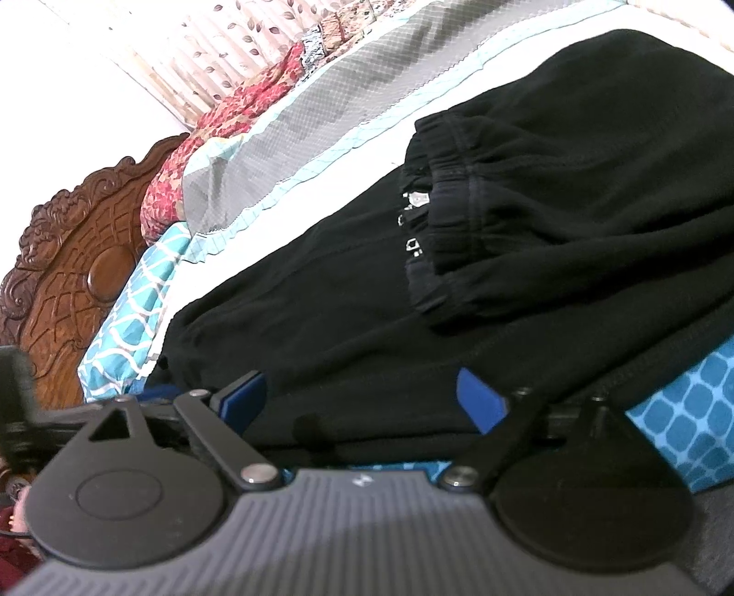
Question: which is deeper the point at (151, 95) or the point at (141, 283)
Format: JSON
Answer: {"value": "point at (151, 95)"}

Question: So which is further, the point at (454, 46) or the point at (462, 195)? Format: JSON
Answer: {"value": "point at (454, 46)"}

Question: What's the range from the camera to the point at (615, 155), in inches? Format: JSON
Answer: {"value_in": 6.0}

